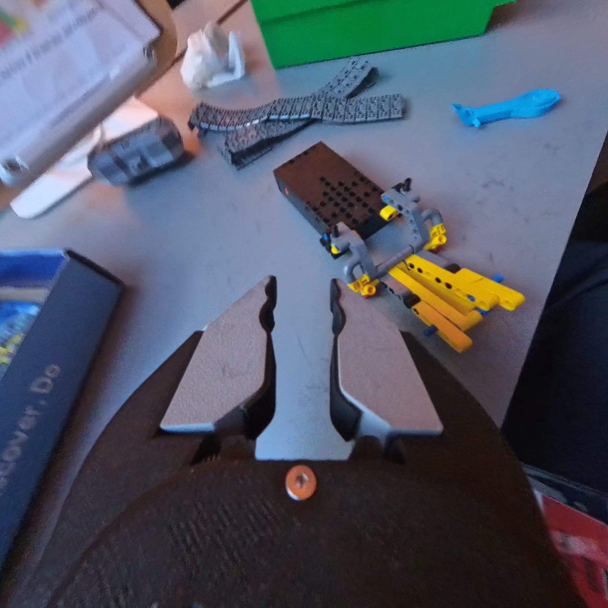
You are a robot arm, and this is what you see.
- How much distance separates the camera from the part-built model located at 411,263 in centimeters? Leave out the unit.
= 18.7
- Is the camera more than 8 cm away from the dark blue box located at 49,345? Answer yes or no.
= Yes
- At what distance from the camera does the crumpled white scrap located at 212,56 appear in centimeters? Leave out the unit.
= 35.3
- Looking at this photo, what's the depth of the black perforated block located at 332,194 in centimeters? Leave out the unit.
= 21.5
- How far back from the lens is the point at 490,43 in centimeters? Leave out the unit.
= 29.4
